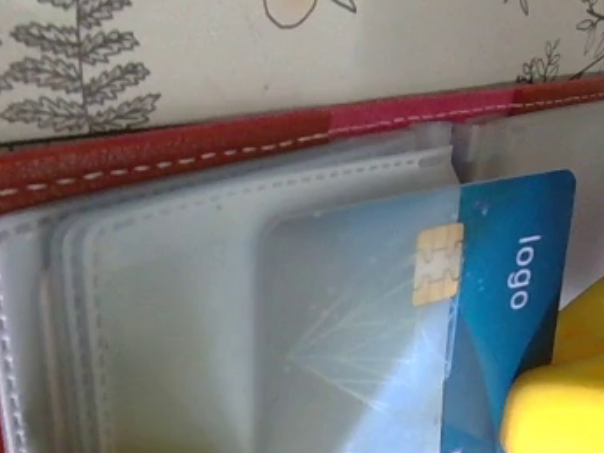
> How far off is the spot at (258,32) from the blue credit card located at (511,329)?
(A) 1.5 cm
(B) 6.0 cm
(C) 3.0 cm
(B)
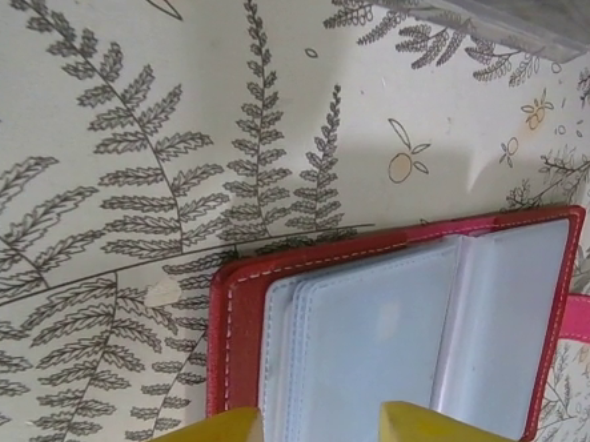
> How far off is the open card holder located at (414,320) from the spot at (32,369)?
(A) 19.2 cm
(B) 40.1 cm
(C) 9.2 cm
(C)
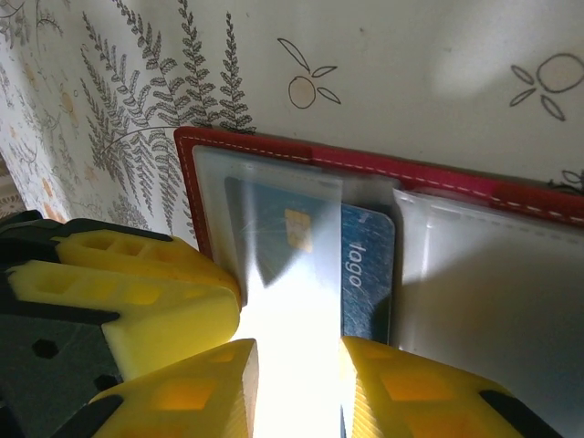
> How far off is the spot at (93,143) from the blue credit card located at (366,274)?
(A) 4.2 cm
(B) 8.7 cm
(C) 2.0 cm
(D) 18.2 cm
(D)
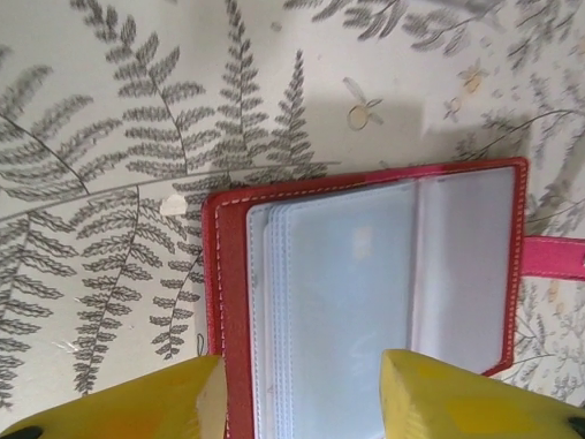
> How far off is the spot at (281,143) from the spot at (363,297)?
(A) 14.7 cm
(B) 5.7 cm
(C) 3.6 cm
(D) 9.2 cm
(B)
